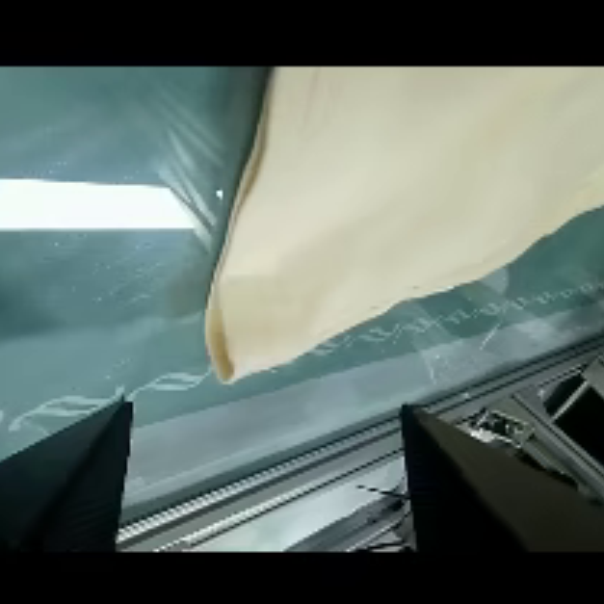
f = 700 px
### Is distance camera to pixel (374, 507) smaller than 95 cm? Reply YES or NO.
YES.

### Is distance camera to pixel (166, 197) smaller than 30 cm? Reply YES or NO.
YES.

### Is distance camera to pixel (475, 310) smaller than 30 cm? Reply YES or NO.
NO.

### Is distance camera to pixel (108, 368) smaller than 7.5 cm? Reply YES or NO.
NO.

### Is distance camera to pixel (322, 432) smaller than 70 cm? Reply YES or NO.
YES.

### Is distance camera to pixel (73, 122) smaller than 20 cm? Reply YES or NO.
YES.

